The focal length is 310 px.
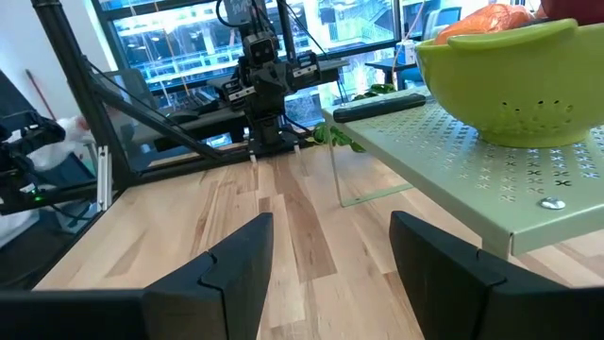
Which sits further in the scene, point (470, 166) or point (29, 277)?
point (29, 277)

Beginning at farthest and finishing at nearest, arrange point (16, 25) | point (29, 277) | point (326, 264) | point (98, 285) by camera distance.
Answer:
point (16, 25)
point (29, 277)
point (98, 285)
point (326, 264)

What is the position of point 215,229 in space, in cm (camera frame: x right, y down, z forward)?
(-14.6, 9.2, 47.7)

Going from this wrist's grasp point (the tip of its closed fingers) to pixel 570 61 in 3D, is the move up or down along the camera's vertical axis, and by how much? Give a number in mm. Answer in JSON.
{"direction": "up", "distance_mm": 67}

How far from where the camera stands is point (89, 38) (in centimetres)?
271.4

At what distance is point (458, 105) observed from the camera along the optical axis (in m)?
0.195

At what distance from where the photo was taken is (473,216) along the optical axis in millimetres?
148

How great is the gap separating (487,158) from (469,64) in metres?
0.066

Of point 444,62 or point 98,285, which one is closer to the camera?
point 444,62

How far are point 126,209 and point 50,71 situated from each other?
331.6 cm

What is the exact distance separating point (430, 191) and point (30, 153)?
0.938 m

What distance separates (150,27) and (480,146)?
12.122 ft

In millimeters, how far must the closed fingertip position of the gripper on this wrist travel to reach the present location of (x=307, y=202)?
397

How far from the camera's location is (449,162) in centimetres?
19.9

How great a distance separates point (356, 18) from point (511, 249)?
12.056 ft

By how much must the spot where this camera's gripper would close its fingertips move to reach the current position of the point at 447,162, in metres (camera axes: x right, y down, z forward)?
(0.080, -0.023, 0.090)

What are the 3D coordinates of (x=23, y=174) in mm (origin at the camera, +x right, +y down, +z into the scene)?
(-669, 10, 706)

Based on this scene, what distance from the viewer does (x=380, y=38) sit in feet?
11.229

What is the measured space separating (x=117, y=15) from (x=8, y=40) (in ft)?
3.051

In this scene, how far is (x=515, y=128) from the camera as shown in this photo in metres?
0.181

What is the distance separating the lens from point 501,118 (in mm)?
178

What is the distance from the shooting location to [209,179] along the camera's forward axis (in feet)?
2.221

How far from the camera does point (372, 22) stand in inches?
132.64

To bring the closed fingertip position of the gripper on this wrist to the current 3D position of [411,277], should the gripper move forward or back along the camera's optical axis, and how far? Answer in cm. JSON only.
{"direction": "back", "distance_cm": 2.1}

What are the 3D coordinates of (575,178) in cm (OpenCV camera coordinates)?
(13.6, 0.5, 15.4)

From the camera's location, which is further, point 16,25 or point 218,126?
point 16,25

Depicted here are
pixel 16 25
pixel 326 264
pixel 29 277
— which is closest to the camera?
pixel 326 264
